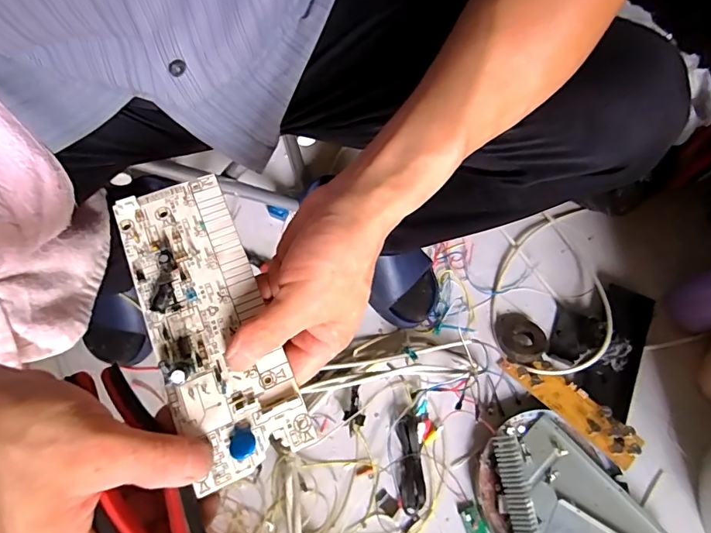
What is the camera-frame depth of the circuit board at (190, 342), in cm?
28.2
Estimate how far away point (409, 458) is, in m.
0.621
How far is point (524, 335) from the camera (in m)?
0.686
